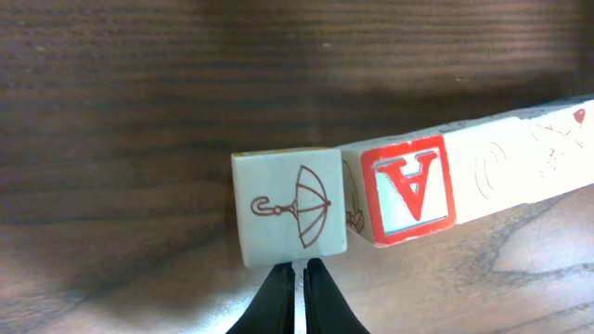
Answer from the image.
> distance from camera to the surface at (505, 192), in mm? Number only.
101
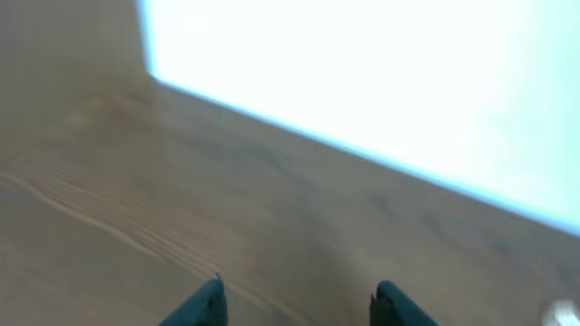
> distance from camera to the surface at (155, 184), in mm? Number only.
568
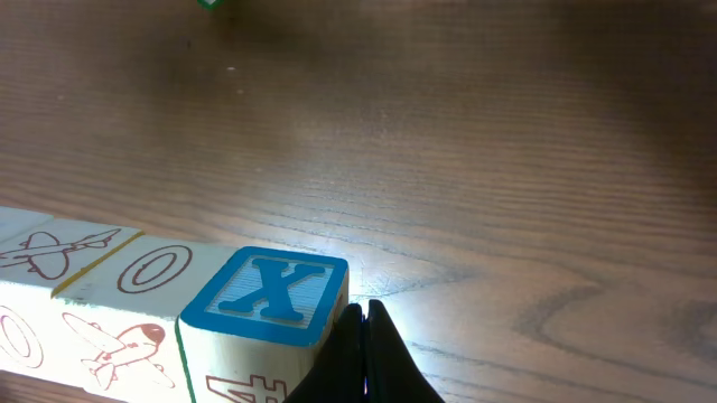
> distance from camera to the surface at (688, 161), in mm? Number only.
228
